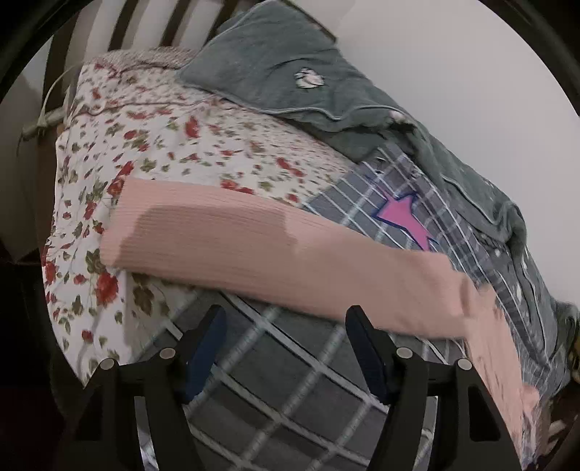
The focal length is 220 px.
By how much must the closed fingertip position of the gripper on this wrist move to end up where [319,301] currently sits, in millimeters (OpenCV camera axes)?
(20, -5, 0)

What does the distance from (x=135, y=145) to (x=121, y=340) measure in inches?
6.59

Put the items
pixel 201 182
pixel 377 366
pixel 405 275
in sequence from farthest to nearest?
pixel 405 275
pixel 201 182
pixel 377 366

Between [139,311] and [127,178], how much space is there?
98 mm

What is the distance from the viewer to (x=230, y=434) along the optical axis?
0.077 metres

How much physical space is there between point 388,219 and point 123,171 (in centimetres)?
27.2

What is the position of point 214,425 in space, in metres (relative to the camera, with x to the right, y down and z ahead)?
(-0.034, 0.082, 0.077)

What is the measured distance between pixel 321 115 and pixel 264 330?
39.3cm

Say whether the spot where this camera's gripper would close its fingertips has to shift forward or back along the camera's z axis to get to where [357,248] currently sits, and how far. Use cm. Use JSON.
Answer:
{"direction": "forward", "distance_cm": 3.9}

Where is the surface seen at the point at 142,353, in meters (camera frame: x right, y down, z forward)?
(-0.071, 0.050, 0.084)

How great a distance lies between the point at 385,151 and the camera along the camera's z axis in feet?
1.093

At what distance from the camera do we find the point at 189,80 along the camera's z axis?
1.013 feet

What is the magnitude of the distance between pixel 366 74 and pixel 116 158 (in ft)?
3.133

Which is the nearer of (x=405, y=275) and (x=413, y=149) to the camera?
(x=405, y=275)

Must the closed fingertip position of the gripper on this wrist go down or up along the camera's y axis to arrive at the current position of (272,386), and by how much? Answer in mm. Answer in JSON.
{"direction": "down", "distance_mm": 32}

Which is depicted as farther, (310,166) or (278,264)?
(310,166)

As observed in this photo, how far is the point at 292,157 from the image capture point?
25.2 cm

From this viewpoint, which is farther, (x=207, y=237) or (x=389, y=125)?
(x=389, y=125)

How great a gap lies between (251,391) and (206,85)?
47.0 cm

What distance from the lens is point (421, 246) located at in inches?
9.67

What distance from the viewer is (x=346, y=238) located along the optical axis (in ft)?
0.564

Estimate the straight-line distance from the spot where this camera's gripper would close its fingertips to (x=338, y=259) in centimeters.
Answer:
5.3

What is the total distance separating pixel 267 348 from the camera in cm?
10.6

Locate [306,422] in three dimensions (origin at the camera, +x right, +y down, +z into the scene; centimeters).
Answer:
(1.0, 8.7, 8.9)

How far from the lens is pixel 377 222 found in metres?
0.226

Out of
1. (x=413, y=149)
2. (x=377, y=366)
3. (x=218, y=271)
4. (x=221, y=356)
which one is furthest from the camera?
(x=413, y=149)

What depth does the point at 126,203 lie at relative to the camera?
0.115 metres
